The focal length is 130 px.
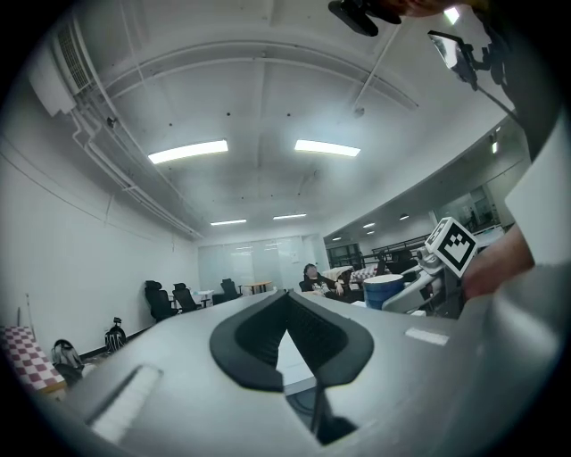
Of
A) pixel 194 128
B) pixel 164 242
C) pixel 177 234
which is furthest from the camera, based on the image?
pixel 177 234

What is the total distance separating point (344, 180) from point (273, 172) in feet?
8.31

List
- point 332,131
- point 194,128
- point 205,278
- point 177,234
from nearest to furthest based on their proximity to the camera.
point 194,128
point 332,131
point 177,234
point 205,278

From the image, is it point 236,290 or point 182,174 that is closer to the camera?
point 182,174

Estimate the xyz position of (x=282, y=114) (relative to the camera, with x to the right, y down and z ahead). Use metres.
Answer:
(-0.048, -2.139, 2.132)

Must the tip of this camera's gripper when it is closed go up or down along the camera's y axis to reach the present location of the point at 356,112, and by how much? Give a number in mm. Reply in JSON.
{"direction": "up", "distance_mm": 1628}

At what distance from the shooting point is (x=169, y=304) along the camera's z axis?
2.06m

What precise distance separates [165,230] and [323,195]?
20.308 feet

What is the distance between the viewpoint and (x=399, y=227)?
7327 millimetres

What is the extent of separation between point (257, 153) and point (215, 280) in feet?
16.73

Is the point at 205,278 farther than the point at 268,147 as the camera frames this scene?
Yes

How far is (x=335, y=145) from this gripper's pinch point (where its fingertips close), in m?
2.43

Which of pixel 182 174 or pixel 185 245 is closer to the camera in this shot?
pixel 182 174

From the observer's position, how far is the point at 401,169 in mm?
2334

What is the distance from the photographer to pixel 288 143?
9.492 ft

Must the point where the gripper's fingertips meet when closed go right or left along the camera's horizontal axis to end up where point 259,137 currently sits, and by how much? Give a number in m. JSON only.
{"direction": "left", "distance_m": 0.568}

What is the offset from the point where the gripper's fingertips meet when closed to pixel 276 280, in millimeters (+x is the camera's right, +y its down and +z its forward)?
(-382, 2265, 5394)

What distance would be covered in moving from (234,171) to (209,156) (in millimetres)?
853

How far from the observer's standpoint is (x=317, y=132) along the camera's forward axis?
8.668 ft

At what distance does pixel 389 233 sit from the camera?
805.7 cm

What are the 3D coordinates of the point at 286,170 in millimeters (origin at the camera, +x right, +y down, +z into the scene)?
(60, -1703, 3929)

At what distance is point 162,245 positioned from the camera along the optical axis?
3.23m

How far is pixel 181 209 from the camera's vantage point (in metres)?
4.36

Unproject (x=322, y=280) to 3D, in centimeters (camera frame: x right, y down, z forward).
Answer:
(67.6, 97.5, 227.3)

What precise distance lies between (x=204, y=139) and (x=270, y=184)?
2.51 metres

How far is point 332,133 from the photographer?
2.67m

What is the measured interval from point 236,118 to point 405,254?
141.82 inches
